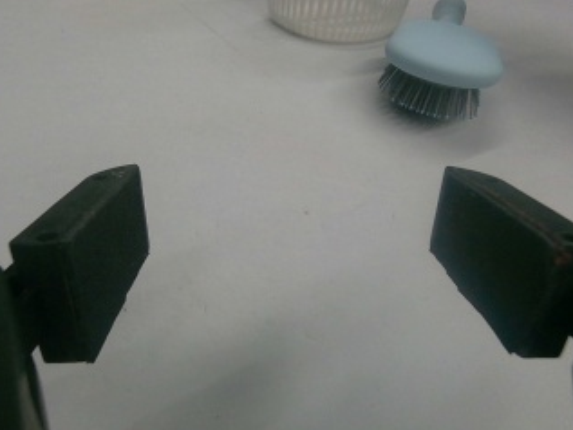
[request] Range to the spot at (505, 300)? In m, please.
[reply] 0.083
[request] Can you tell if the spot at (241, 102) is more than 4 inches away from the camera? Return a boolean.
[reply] true
